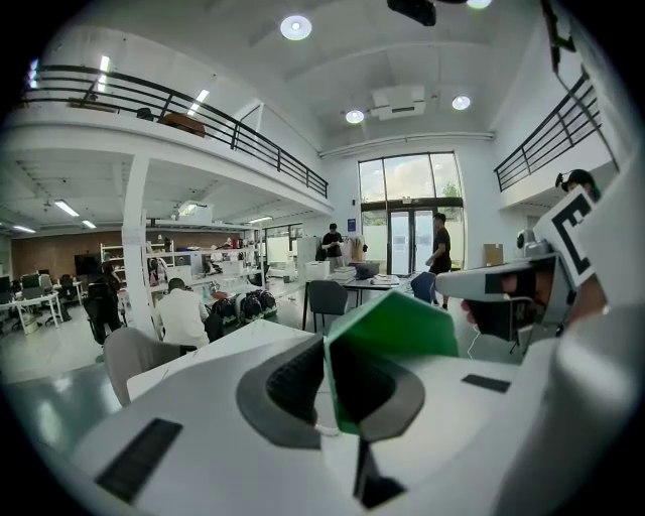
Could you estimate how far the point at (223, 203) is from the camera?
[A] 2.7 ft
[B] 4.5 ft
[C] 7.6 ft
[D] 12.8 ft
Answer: [D] 12.8 ft
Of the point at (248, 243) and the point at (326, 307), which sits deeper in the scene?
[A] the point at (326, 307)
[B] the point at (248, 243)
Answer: [B] the point at (248, 243)
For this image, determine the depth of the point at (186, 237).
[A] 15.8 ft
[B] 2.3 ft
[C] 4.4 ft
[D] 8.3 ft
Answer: [A] 15.8 ft
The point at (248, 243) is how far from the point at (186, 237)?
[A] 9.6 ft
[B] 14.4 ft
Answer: [B] 14.4 ft
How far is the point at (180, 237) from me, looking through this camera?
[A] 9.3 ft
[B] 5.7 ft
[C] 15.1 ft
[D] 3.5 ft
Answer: [C] 15.1 ft
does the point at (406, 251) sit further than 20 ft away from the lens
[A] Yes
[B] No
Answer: [B] No
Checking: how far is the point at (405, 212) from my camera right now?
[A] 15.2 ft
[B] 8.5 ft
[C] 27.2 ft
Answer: [A] 15.2 ft
